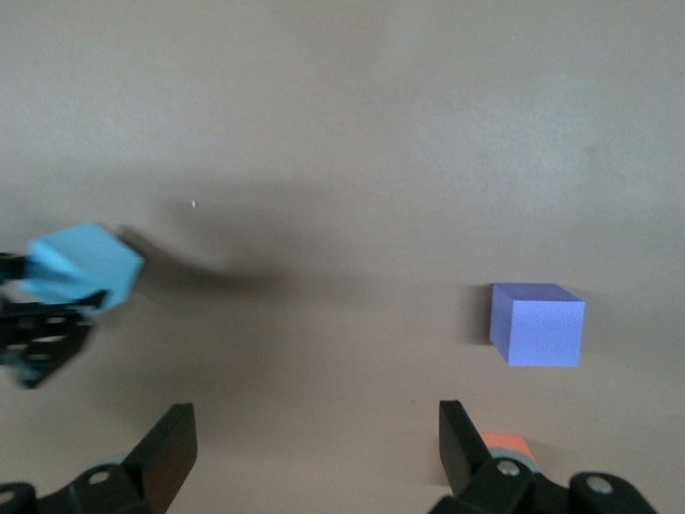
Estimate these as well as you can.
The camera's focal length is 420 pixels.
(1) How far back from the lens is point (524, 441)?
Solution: The camera is 437 millimetres from point (524, 441).
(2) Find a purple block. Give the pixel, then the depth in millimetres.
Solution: (537, 322), 351 millimetres
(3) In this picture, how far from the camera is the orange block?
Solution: The orange block sits about 433 millimetres away.
